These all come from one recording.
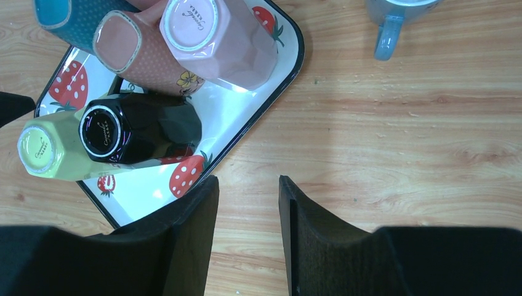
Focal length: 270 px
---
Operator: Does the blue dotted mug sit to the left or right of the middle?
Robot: Left.
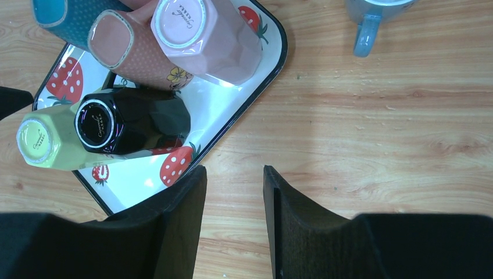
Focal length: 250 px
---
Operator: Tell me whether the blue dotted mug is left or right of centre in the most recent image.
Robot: Left.
